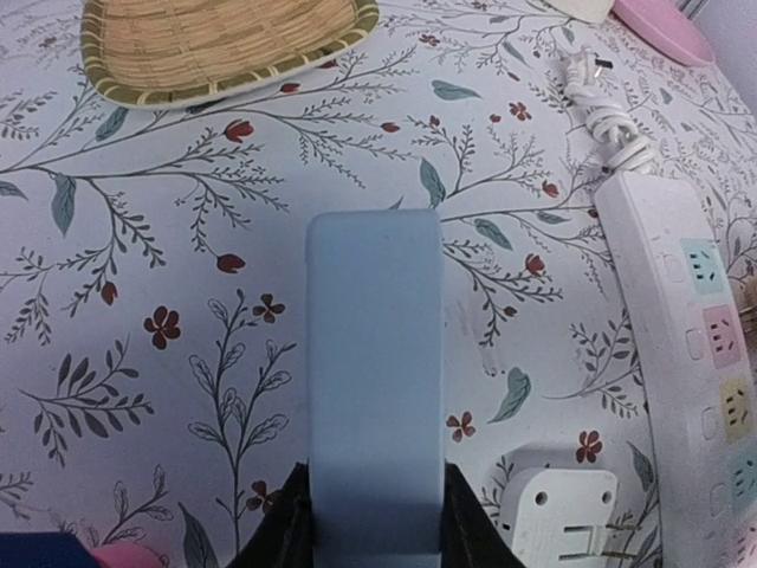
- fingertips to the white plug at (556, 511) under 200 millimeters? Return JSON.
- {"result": true}
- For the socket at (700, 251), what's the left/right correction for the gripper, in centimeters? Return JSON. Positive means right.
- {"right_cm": 18.9}
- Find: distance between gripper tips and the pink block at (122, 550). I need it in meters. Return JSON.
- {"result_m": 0.102}
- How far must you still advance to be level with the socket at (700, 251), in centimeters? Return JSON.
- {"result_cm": 11.0}
